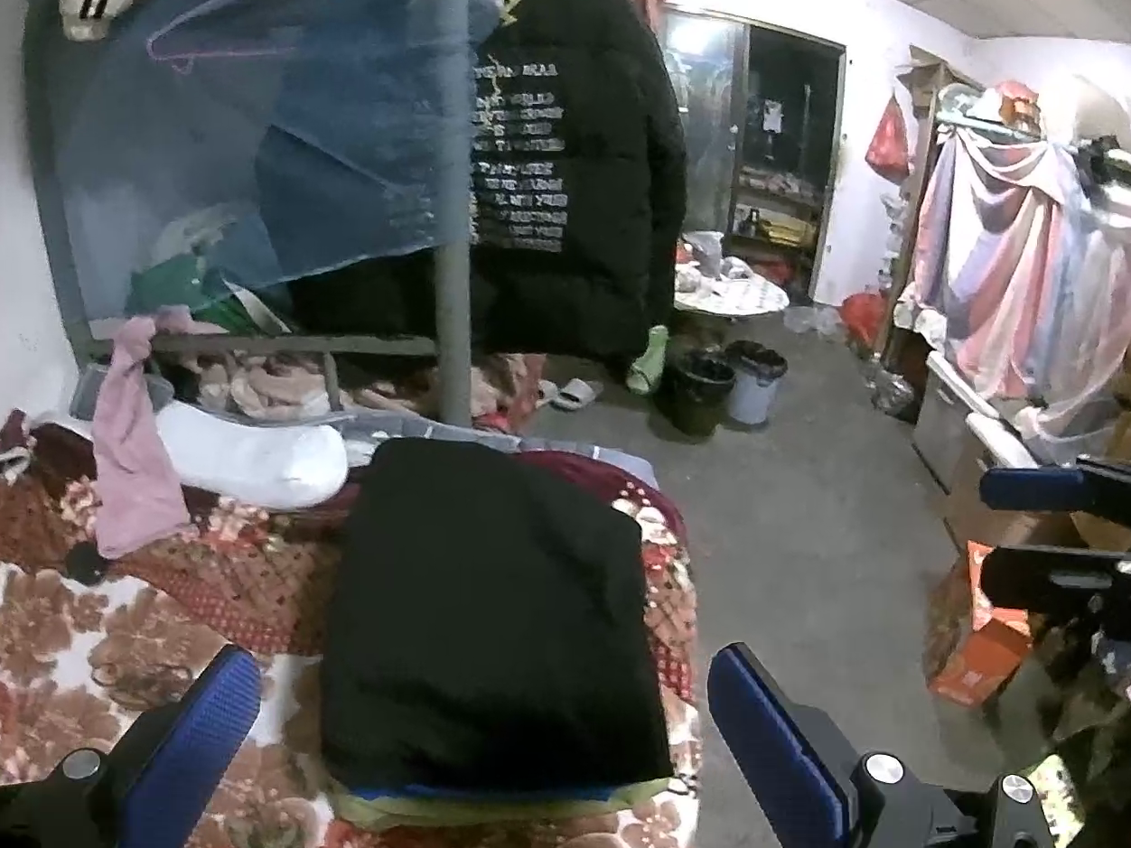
Measuring sideways from the white pillow at (255, 451), which edge of the frame, right or left, could a ruler reach only in the longest distance?
1: right 2: left
-> 1
If the camera pans steadily, which direction, left or right, keeps the white pillow at (255, 451) in view the longest?
1: right 2: left
-> 2
